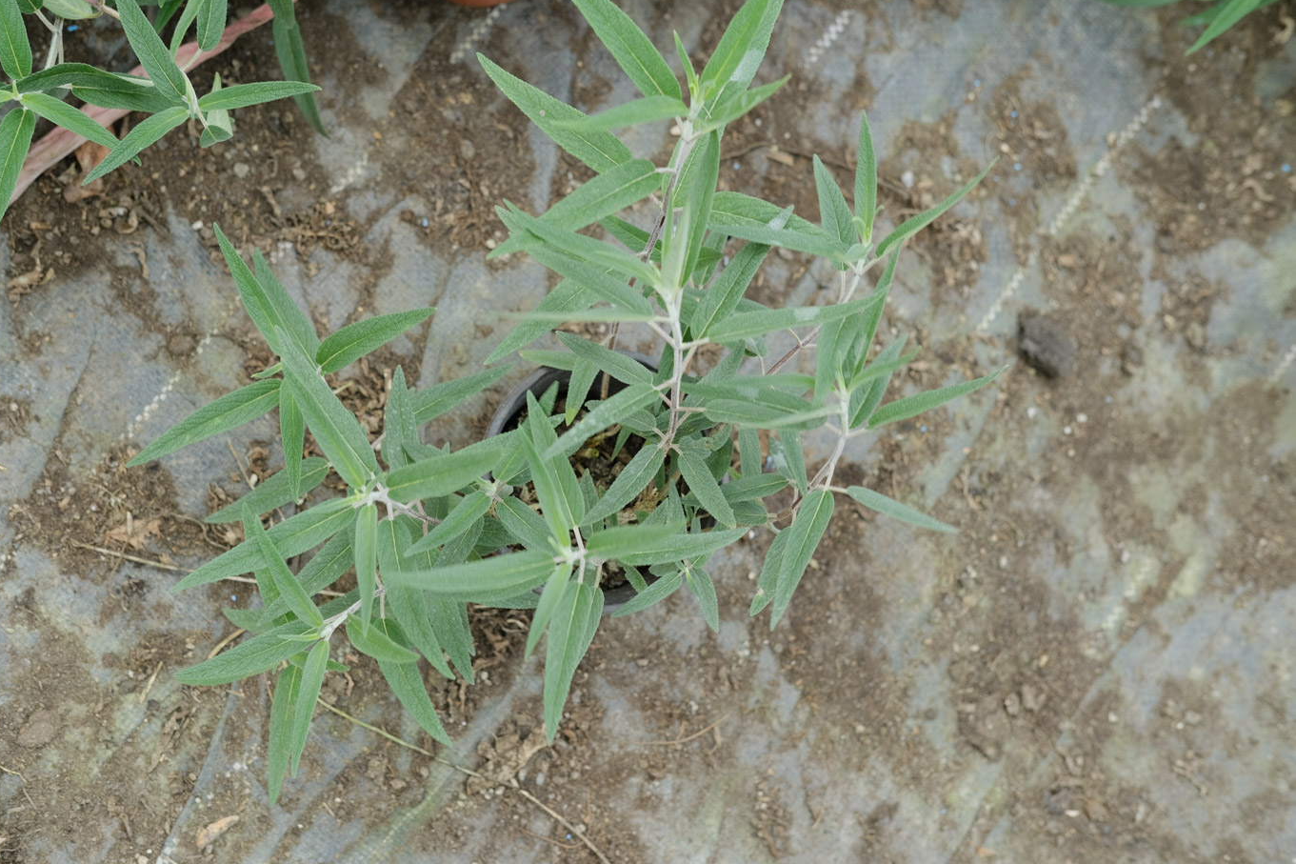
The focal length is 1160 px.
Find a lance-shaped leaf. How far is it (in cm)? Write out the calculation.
Location: (785, 319)
Edge pixels: (707, 333), (882, 300)
Size in pixels = √((882 - 707)² + (333 - 300)²) = 178 px
Actual size ≈ 8.0 cm
Distance = focal length · actual size / size in pixels = 1160 · 8.0 / 178 = 52.1 cm
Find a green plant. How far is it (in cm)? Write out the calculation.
Location: (630, 424)
Edge pixels: (188, 681), (981, 174)
Size in pixels = √((981 - 188)² + (681 - 174)²) = 941 px
Actual size ≈ 46.1 cm
Distance = focal length · actual size / size in pixels = 1160 · 46.1 / 941 = 56.8 cm
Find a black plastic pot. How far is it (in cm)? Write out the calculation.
Location: (521, 407)
Edge pixels: (538, 371), (621, 607)
Size in pixels = √((621 - 538)² + (607 - 371)²) = 250 px
Actual size ≈ 15.9 cm
Distance = focal length · actual size / size in pixels = 1160 · 15.9 / 250 = 73.8 cm
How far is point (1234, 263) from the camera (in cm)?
99.2
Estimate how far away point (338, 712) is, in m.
0.811
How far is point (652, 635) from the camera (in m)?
0.857
